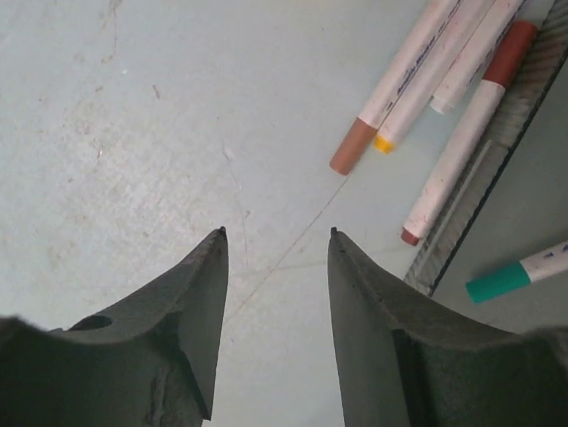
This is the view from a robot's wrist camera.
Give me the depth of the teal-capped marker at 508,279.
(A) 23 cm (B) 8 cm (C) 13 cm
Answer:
(A) 23 cm
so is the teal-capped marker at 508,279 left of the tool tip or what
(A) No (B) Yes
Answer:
(A) No
